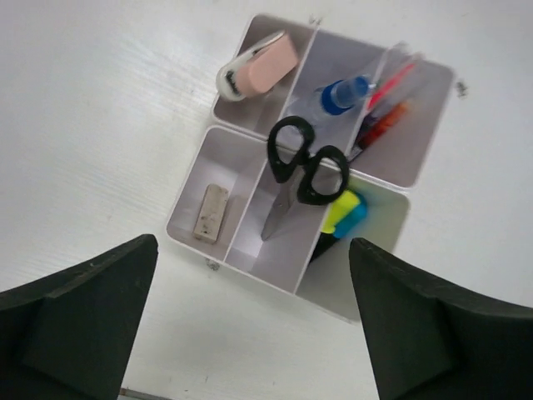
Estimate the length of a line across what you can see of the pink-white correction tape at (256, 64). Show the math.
Actual size: about 6.6 cm
Opposite edges: (219, 95), (293, 46)
Size in the image = sqrt((293 - 219)^2 + (95 - 46)^2) = 89 px
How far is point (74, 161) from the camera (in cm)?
28.8
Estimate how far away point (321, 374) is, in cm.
35.8
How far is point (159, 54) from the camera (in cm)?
30.1
